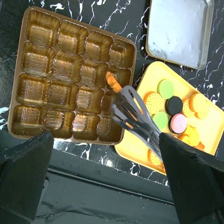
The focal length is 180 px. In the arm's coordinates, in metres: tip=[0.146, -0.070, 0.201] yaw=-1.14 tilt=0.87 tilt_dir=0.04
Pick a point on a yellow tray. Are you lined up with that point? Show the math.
Yellow tray: at (211, 126)
Going straight down, the gripper lands at: (64, 116)
Offset right in the image ≈ 0.403 m
Offset up in the image ≈ -0.039 m
Image right, in the arm's axes = (cos(yaw), sin(yaw)) = (cos(-1.14), sin(-1.14)) = (0.418, -0.909)
Image up, in the arm's axes = (-sin(yaw), cos(yaw)) = (0.909, 0.418)
Move = offset right × image right + offset up × image up = 0.403 × (0.418, -0.909) + (-0.039) × (0.909, 0.418) = (0.133, -0.383) m
Target = tip + move = (0.146, -0.070) + (0.133, -0.383) = (0.279, -0.453) m
Distance to move = √(0.133² + (-0.383)²) = 0.405 m
Lined up (within 0.02 m)? 0.405 ≥ 0.02, so no
